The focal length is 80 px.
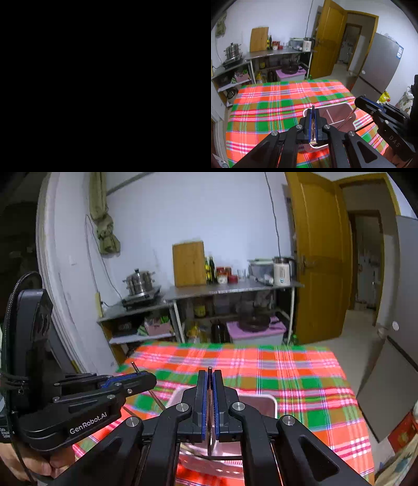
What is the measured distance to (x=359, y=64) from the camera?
2.468 metres

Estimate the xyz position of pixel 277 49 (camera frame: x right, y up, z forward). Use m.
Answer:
(-0.620, 0.691, 1.119)

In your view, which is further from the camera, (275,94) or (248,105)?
(275,94)

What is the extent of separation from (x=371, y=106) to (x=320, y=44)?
62.00 inches

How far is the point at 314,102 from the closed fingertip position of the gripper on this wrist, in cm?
25.8

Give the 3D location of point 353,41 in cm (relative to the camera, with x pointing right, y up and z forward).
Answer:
(174.7, 217.8, 268.6)

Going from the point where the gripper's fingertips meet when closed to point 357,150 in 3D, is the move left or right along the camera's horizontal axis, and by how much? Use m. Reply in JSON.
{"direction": "right", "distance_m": 0.034}

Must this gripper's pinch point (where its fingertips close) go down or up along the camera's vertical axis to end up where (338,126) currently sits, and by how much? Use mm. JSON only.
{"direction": "down", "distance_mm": 74}

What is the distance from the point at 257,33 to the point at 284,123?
1441mm

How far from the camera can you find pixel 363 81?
1039mm

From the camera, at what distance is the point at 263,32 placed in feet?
2.789

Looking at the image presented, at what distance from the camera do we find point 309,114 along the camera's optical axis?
10.6 cm

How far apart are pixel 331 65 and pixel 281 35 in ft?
4.769

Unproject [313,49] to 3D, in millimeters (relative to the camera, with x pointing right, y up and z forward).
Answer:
(1, 774, 1368)

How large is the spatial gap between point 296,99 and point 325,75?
1.854 metres

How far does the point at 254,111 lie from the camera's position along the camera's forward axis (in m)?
0.271

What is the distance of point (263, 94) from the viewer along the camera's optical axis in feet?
1.220

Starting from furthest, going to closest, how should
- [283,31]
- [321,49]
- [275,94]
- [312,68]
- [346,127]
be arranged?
[312,68] > [321,49] > [283,31] > [275,94] > [346,127]

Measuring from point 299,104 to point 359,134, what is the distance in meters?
0.320

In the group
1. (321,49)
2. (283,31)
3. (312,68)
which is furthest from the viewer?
(312,68)

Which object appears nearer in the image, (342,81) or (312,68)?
(312,68)

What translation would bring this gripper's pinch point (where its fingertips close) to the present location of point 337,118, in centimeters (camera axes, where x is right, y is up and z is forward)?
(8.4, -6.2, 12.4)

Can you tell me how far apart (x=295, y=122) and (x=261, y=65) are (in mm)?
1309

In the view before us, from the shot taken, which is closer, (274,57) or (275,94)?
(275,94)

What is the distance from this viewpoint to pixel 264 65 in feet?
3.826

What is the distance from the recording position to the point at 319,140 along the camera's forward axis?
65 millimetres

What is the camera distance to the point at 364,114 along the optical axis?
0.376 metres
